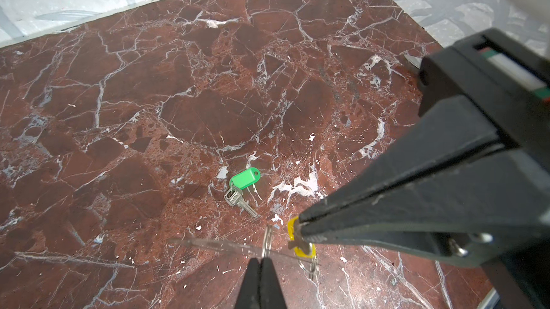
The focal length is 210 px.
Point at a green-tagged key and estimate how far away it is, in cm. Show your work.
Position in the image: (246, 178)
Edges: (233, 185), (259, 171)
Apparent size = √((259 - 233)² + (185 - 171)²) = 30 px
Physical size ≈ 4.3 cm
Distance = focal length · physical size / apparent size = 210 · 4.3 / 30 = 30.1 cm
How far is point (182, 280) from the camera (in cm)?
26.7
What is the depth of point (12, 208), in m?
0.275
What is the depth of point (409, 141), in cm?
8.3
